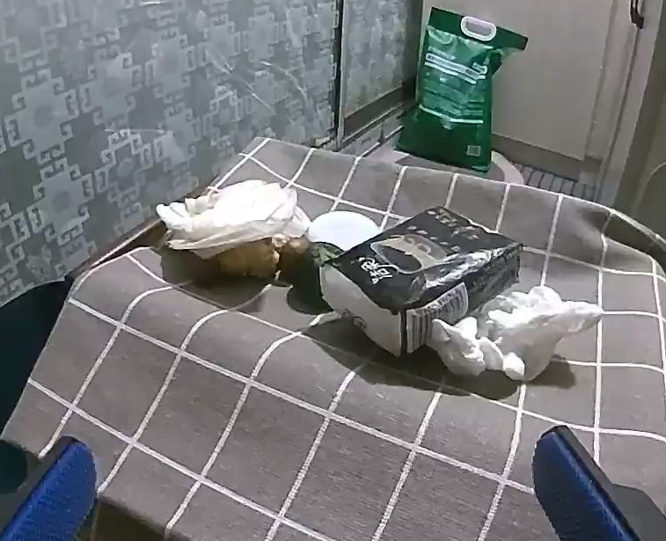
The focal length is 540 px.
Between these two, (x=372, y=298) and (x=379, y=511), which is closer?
(x=379, y=511)

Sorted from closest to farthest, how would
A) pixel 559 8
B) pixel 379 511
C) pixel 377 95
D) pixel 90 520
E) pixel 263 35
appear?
pixel 379 511, pixel 90 520, pixel 263 35, pixel 559 8, pixel 377 95

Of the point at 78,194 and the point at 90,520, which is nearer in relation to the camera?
the point at 90,520

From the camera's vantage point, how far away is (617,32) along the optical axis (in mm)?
1164

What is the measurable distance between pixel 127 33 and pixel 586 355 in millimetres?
648

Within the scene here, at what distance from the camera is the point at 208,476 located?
0.588ft

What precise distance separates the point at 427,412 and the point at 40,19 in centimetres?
58.1

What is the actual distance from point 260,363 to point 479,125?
132.4 cm

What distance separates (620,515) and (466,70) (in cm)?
143.4

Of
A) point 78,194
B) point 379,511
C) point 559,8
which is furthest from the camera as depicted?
point 559,8

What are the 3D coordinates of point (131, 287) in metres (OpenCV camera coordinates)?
(-0.090, 0.007, 0.231)

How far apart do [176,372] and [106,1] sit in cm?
56.5

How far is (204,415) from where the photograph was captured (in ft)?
0.635

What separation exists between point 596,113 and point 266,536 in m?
1.464

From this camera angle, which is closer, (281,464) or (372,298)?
(281,464)

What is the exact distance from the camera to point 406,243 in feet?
0.734

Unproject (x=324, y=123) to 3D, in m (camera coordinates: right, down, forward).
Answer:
(-0.018, -0.326, 1.172)

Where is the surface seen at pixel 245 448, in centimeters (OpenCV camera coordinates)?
(-3.1, 6.4, 18.5)

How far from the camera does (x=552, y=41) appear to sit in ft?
4.168

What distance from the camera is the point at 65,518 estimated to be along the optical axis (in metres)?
0.087

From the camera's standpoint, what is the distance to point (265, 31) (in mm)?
873

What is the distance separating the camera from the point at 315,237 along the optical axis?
11.37 inches

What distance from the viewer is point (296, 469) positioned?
178 millimetres
